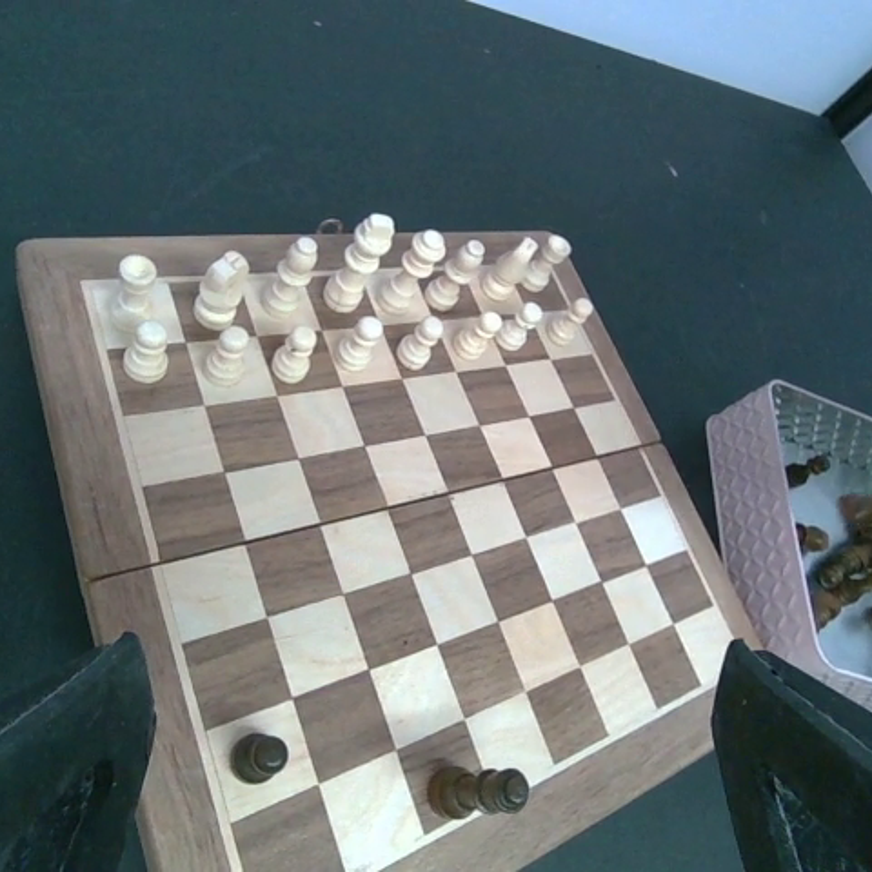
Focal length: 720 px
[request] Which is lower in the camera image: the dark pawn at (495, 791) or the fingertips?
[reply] the dark pawn at (495, 791)
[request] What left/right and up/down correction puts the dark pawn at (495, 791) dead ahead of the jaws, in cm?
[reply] 1.8 centimeters right, then 12.4 centimeters down
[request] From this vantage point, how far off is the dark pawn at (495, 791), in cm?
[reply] 22.2 centimeters
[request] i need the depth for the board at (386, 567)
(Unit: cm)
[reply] 28.4 centimeters
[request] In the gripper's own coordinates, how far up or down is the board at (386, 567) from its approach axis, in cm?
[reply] 9.7 centimeters down
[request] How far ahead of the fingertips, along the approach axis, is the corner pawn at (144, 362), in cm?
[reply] 18.1 centimeters
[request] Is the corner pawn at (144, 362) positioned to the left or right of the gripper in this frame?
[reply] left
